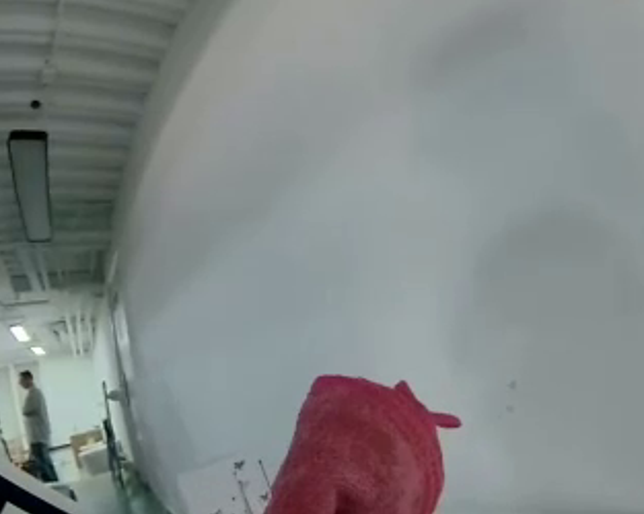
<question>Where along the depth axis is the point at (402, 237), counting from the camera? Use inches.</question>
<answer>The distance from the camera to the point at (402, 237) is 16.8 inches.</answer>
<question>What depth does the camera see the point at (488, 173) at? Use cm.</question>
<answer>The point at (488, 173) has a depth from the camera of 35.3 centimetres.</answer>
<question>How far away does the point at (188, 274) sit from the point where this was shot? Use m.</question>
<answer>The estimated depth of the point at (188, 274) from the camera is 0.997 metres.</answer>
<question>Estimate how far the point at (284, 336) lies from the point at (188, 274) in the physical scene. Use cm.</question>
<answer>The distance from the point at (188, 274) to the point at (284, 336) is 55.6 centimetres.</answer>
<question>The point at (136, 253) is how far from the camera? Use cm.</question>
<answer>The point at (136, 253) lies at roughly 161.9 centimetres from the camera.</answer>
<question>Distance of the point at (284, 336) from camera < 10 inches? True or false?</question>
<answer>false</answer>
